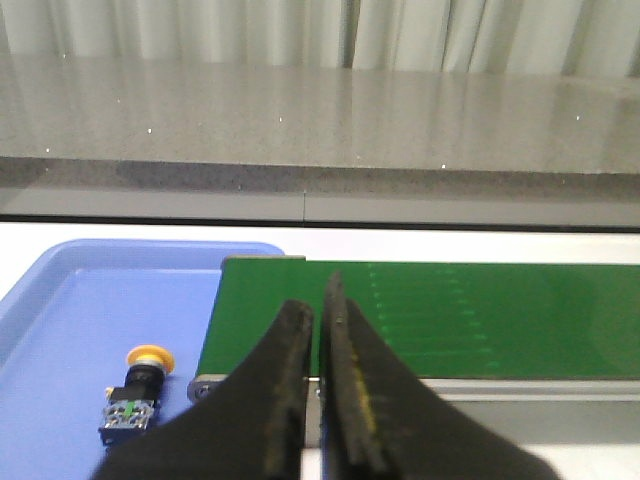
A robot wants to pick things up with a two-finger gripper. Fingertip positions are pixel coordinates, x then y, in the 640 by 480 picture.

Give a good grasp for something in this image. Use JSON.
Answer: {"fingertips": [[98, 404], [175, 405]]}

